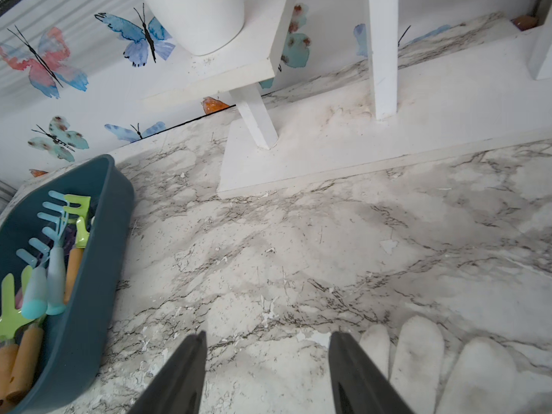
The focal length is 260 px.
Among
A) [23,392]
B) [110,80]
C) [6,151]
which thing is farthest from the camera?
[6,151]

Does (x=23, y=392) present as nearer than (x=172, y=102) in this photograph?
No

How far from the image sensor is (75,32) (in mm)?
399

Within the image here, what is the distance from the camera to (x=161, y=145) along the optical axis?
515 mm

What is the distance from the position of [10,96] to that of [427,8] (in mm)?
763

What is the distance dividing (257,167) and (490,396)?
29.9 centimetres

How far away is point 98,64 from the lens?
1.451 feet

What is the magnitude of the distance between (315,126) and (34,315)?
1.436 ft

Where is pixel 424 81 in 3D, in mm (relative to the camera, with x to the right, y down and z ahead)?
(188, -150, 338)

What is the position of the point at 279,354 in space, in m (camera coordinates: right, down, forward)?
(0.003, 0.129, 0.242)

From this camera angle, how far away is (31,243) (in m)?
0.433

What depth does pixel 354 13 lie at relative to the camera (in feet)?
1.285

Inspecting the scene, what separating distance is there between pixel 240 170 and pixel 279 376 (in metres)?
0.241

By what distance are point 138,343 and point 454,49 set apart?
0.550m

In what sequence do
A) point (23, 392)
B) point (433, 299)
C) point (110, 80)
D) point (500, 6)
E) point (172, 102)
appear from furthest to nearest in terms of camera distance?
point (110, 80) → point (500, 6) → point (23, 392) → point (172, 102) → point (433, 299)

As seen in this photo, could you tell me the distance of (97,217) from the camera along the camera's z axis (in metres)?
0.326

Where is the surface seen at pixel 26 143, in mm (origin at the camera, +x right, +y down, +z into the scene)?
(-597, -141, 569)

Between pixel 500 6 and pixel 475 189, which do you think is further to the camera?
pixel 500 6

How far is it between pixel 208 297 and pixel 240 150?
0.207 meters

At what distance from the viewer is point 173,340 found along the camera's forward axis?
0.282m

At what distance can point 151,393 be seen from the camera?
0.064 metres

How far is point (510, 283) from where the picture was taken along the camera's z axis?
21.7cm
